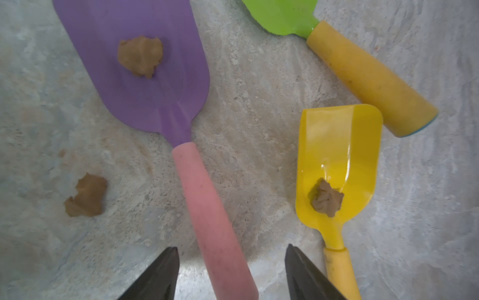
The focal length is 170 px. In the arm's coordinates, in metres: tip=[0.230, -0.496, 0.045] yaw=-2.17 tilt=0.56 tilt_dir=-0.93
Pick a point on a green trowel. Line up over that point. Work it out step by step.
Green trowel: at (285, 17)
Spot straight below the gripper: (233, 253)
Gap right in the image ~ 0.046 m
Gap up in the image ~ 0.156 m
Image right, in the arm's axes = (cos(yaw), sin(yaw)) = (cos(-2.17), sin(-2.17)) = (-0.564, -0.826)
Image up, in the arm's axes = (-sin(yaw), cos(yaw)) = (0.826, -0.564)
Move = gap right * image right + gap up * image up = 0.046 * (-0.564, -0.826) + 0.156 * (0.826, -0.564) = (0.103, -0.126) m
New position = tip + move = (0.230, -0.496) + (0.103, -0.126) = (0.333, -0.622) m
Distance to move = sqrt(0.103**2 + (-0.126)**2) = 0.163 m
Lined up before moving (within 0.02 m)? 0.163 >= 0.02, so no
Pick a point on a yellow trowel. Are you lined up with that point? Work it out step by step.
Yellow trowel: at (340, 131)
Spot straight below the gripper: (233, 253)
Gap right in the image ~ 0.084 m
Gap up in the image ~ 0.070 m
Image right, in the arm's axes = (cos(yaw), sin(yaw)) = (cos(-2.17), sin(-2.17)) = (-0.564, -0.826)
Image up, in the arm's axes = (-sin(yaw), cos(yaw)) = (0.826, -0.564)
Move = gap right * image right + gap up * image up = 0.084 * (-0.564, -0.826) + 0.070 * (0.826, -0.564) = (0.010, -0.109) m
New position = tip + move = (0.230, -0.496) + (0.010, -0.109) = (0.240, -0.605) m
Distance to move = sqrt(0.010**2 + (-0.109)**2) = 0.109 m
Lined up (within 0.02 m)? 0.109 >= 0.02, so no
